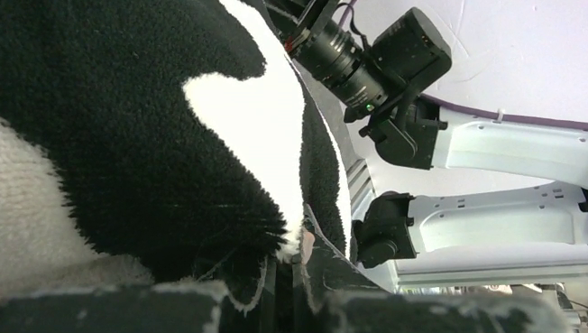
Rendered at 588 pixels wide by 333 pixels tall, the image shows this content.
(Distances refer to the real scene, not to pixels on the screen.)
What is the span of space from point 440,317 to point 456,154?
425mm

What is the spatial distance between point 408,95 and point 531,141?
0.133 meters

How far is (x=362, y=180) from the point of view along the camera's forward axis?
823mm

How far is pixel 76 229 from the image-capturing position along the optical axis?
0.091m

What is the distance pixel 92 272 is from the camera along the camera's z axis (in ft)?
0.318

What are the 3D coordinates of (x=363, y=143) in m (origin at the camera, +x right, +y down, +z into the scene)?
(0.150, -0.049, 0.837)

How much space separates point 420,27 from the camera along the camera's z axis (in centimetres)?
36.1

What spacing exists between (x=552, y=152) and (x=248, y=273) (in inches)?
16.44

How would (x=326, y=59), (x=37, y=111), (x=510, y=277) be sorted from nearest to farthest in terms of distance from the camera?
(x=37, y=111)
(x=326, y=59)
(x=510, y=277)

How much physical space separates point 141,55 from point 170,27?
0.012 meters

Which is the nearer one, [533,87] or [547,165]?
[547,165]

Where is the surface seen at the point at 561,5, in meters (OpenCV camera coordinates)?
(0.435, -0.261, 0.626)

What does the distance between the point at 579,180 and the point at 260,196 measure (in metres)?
0.427

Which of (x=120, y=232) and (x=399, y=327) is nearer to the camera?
(x=399, y=327)

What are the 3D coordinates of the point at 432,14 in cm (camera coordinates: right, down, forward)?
(25.2, -27.6, 70.3)

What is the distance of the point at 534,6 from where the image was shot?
2.103ft

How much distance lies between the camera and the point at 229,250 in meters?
0.096

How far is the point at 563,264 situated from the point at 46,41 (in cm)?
92.5

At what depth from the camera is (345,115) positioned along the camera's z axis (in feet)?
1.449

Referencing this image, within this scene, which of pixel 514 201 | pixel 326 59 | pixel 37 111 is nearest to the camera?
pixel 37 111

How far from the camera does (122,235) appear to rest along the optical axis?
94 millimetres

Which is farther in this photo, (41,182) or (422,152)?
(422,152)

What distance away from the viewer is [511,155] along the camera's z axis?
0.410 m
